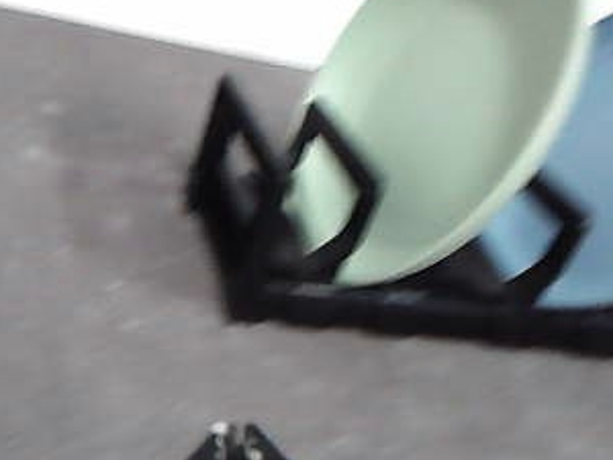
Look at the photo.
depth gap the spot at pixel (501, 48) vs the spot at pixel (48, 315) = 80 millimetres
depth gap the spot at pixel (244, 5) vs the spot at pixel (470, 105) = 334 millimetres
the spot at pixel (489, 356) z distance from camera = 478 millimetres
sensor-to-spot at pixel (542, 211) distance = 504 millimetres
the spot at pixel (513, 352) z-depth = 488 millimetres
